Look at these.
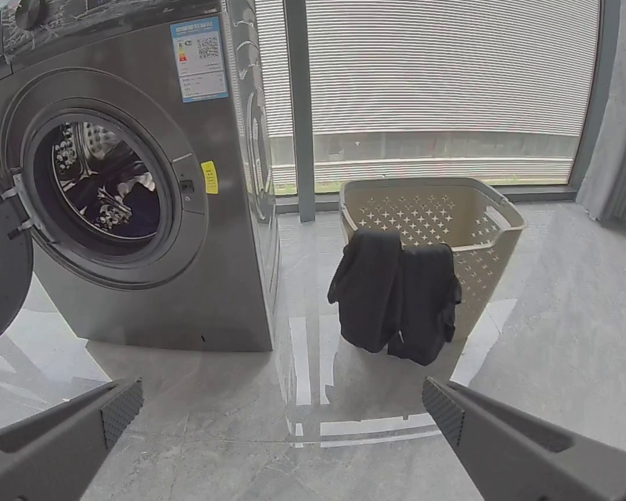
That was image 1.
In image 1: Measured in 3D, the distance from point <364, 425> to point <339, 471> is 4.3 inches.
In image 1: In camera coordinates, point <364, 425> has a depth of 23.2 inches.
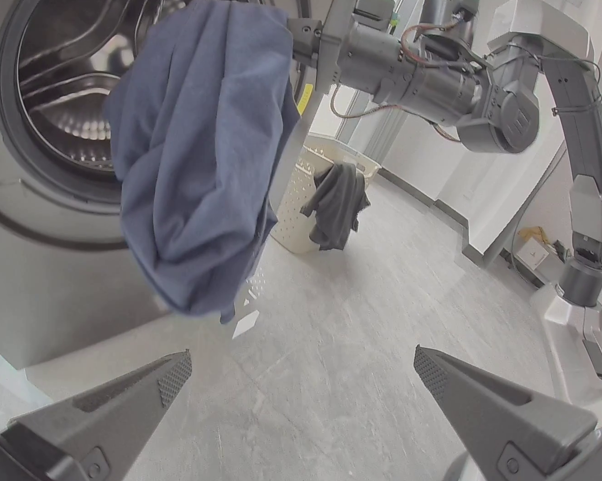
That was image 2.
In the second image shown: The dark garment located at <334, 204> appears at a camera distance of 25.2 inches.
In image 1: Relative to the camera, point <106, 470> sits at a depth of 18.2 inches.
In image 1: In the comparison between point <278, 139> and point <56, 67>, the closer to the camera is point <56, 67>.
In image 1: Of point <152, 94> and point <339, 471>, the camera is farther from point <339, 471>.
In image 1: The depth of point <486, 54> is 40.2 inches.
